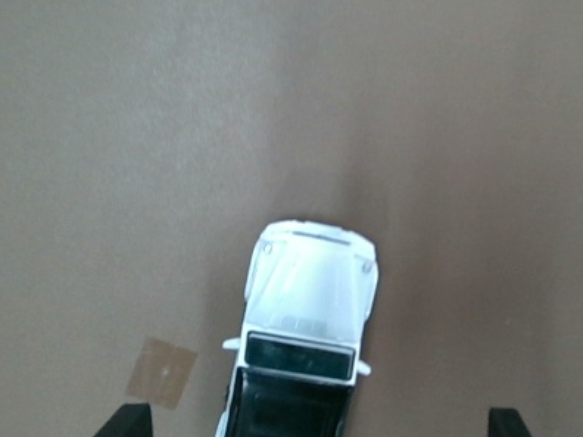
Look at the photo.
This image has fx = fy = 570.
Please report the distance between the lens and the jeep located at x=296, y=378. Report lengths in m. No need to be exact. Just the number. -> 0.22
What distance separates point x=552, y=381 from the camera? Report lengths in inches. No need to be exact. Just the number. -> 10
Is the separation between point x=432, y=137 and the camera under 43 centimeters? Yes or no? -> Yes
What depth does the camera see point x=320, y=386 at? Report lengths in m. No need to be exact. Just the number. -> 0.22
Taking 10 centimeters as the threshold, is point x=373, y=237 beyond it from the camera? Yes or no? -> Yes
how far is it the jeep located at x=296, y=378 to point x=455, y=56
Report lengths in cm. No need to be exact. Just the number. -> 15
